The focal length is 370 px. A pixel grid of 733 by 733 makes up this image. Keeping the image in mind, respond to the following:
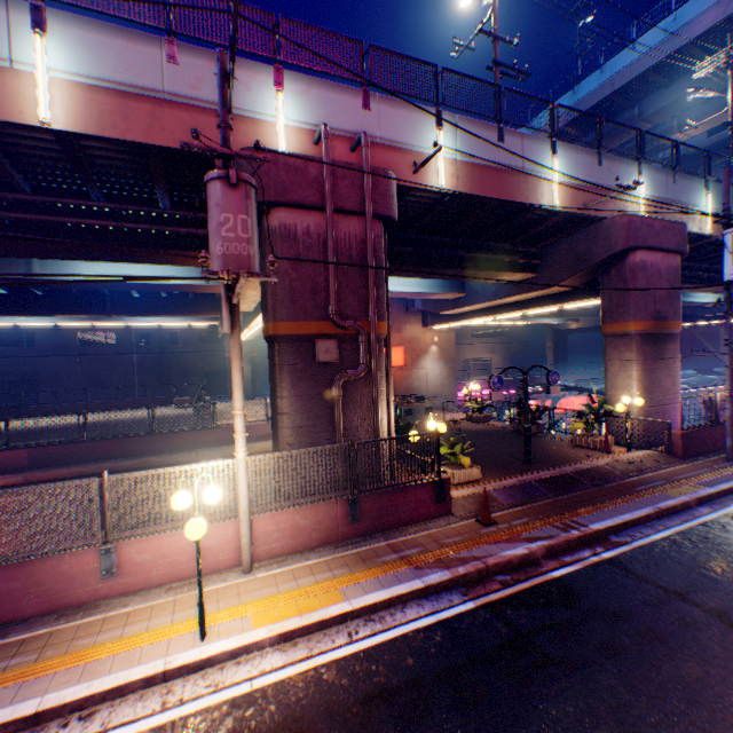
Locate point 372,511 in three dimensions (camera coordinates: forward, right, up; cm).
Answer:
(848, 15, -335)

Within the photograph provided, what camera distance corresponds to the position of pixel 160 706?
466 centimetres

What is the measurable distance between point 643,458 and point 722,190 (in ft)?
31.3

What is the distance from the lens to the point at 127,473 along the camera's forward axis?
6422 millimetres

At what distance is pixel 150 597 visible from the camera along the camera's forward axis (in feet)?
21.4

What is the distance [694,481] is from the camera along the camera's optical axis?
10.9 metres

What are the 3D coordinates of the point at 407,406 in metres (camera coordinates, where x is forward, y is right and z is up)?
(21.19, 2.35, -2.28)

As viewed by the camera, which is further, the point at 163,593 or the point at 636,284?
the point at 636,284

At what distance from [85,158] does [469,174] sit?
11040mm

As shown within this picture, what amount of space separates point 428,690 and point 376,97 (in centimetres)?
1355

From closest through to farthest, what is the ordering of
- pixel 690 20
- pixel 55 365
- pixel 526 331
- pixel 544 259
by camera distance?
pixel 544 259
pixel 690 20
pixel 55 365
pixel 526 331

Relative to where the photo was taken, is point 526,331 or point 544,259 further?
point 526,331

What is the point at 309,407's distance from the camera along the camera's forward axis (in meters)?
9.42

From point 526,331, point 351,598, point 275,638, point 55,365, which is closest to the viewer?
point 275,638

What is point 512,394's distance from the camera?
40.0 meters

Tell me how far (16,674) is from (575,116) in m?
44.5

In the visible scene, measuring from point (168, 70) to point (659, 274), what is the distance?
18053mm

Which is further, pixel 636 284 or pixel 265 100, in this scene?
pixel 636 284

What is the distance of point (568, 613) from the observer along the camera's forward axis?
6.02 meters

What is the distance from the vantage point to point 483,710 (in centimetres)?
444

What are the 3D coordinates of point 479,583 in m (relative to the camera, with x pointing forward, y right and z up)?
(6.86, 2.11, -4.06)

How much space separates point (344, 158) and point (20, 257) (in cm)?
1095

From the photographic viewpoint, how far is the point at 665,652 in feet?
17.0
